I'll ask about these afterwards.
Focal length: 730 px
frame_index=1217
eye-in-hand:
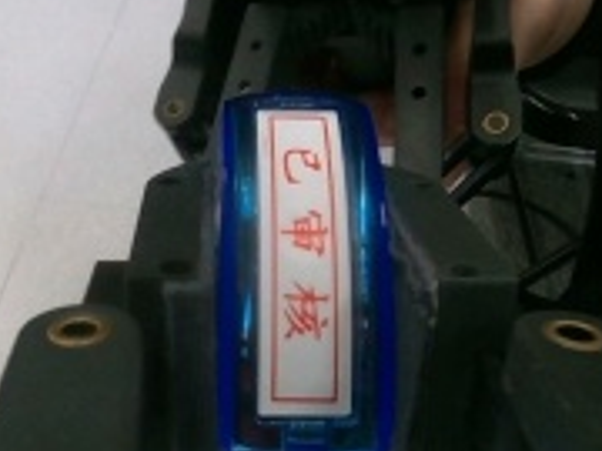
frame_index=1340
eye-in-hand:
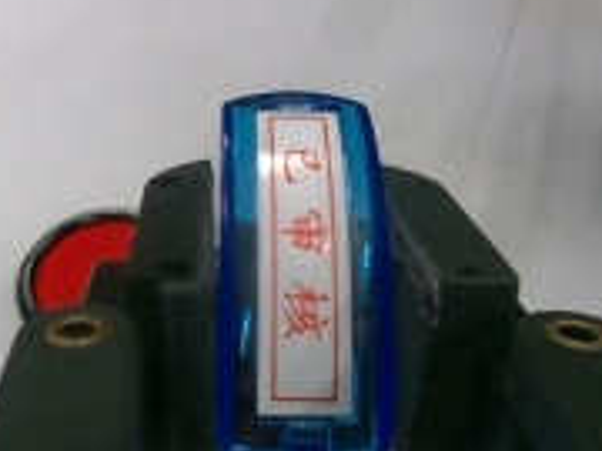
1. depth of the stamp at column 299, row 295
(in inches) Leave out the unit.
3.8
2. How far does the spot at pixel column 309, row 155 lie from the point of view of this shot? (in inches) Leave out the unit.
4.0
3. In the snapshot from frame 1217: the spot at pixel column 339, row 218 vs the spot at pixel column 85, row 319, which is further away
spot at pixel column 339, row 218
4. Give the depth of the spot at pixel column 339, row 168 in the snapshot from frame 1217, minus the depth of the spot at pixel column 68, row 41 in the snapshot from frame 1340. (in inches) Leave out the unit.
-10.2
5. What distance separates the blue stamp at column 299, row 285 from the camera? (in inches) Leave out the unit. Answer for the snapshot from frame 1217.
3.8
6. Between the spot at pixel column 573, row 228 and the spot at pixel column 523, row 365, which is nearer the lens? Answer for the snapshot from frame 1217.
spot at pixel column 523, row 365
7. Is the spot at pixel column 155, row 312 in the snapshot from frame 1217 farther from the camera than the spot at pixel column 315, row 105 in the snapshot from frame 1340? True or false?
false
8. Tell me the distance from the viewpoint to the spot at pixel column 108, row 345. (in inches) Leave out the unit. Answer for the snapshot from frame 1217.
2.9
